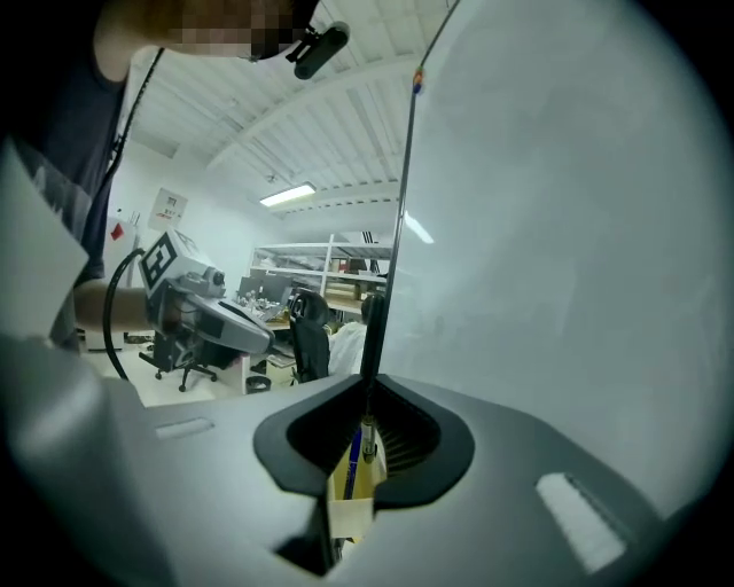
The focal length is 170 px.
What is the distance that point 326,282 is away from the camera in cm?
227.2

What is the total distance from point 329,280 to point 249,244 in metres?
1.895

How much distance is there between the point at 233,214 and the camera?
237.0cm

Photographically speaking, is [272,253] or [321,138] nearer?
[321,138]

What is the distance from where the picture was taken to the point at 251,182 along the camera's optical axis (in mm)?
2341

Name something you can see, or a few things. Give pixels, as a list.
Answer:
- yellow tray [350,503]
- dark marker [367,422]

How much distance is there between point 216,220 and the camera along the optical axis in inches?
82.78

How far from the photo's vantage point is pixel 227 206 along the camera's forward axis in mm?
2235

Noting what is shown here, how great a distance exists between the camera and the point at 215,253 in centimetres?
219.8

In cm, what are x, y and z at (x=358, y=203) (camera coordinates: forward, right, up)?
(287.8, -18.2, 154.7)

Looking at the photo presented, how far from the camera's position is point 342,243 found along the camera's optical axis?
226.0cm

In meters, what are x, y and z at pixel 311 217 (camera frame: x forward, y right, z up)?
(3.242, -1.151, 1.480)

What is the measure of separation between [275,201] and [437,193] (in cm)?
286.1

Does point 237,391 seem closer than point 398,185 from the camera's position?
Yes

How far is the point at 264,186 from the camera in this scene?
244.8cm

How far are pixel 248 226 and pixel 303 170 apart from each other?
1499 millimetres

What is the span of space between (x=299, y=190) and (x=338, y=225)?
1076mm
